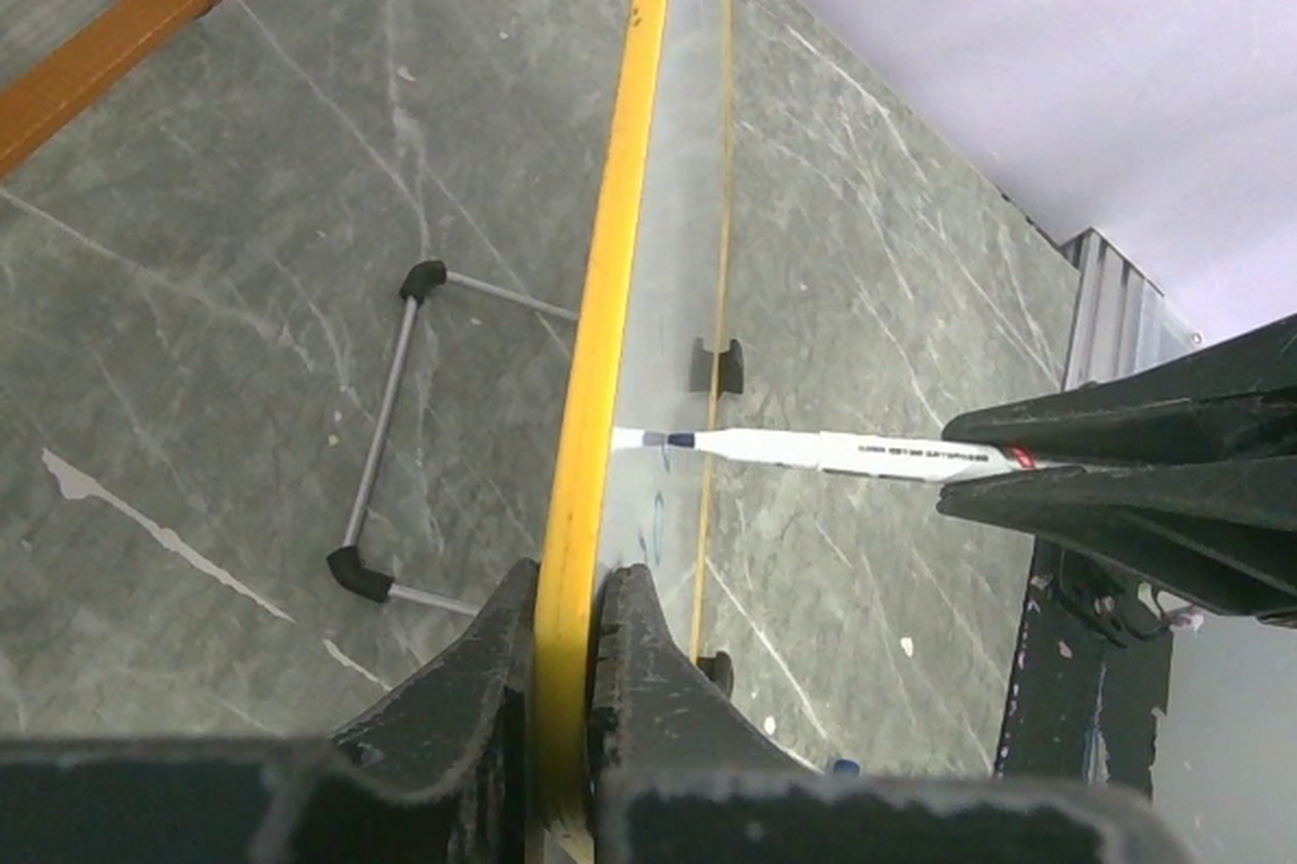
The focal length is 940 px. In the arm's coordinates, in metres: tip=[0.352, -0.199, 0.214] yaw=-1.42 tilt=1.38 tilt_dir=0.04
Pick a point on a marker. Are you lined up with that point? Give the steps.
Marker: at (836, 453)
Going straight down, the gripper lands at: (296, 768)
Gap right in the image ≈ 0.073 m
Gap up in the image ≈ 0.050 m
Image right, in the arm's axes = (cos(yaw), sin(yaw)) = (cos(-1.42), sin(-1.42)) = (0.150, -0.989)
Image up, in the arm's axes = (-sin(yaw), cos(yaw)) = (0.989, 0.150)
Move = gap right × image right + gap up × image up = 0.073 × (0.150, -0.989) + 0.050 × (0.989, 0.150) = (0.060, -0.065) m
Goal = tip + move = (0.352, -0.199) + (0.060, -0.065) = (0.412, -0.264) m
Length of the move = √(0.060² + (-0.065)²) = 0.088 m
Lined up (within 0.02 m)? 0.088 ≥ 0.02, so no
